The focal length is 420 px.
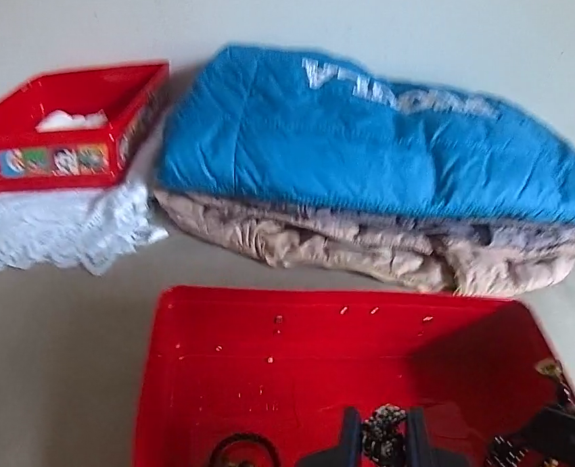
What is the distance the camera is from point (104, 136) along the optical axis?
0.376 meters

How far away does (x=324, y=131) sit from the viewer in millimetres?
364

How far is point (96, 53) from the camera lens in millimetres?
545

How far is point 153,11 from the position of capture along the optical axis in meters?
0.519

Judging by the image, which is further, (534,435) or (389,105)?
(389,105)

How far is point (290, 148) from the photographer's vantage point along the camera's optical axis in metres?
0.355

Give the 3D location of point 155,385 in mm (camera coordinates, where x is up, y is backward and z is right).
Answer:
(-77, -206, -74)

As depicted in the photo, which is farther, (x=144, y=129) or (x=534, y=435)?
(x=144, y=129)

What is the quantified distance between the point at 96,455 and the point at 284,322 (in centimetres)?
15.1

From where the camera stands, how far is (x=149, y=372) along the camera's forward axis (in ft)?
0.639

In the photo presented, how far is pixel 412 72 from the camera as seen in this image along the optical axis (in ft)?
1.898

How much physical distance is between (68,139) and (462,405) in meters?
0.428

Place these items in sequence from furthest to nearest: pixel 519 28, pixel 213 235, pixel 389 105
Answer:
pixel 519 28
pixel 389 105
pixel 213 235

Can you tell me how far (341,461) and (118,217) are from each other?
32.7 centimetres

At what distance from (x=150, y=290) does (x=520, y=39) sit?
614 mm

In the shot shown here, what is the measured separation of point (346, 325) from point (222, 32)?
1.537 ft

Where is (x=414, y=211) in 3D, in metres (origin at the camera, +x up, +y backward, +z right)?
(0.022, -0.364, 0.113)

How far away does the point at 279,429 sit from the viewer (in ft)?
0.792

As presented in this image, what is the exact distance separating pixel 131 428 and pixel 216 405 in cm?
5.9

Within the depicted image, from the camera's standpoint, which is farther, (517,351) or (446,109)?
(446,109)

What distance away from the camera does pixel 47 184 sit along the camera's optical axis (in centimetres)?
38.9

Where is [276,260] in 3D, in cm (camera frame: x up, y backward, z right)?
(-2.3, -35.9, -1.0)

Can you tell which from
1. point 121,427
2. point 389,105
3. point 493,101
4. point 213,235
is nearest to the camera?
point 121,427
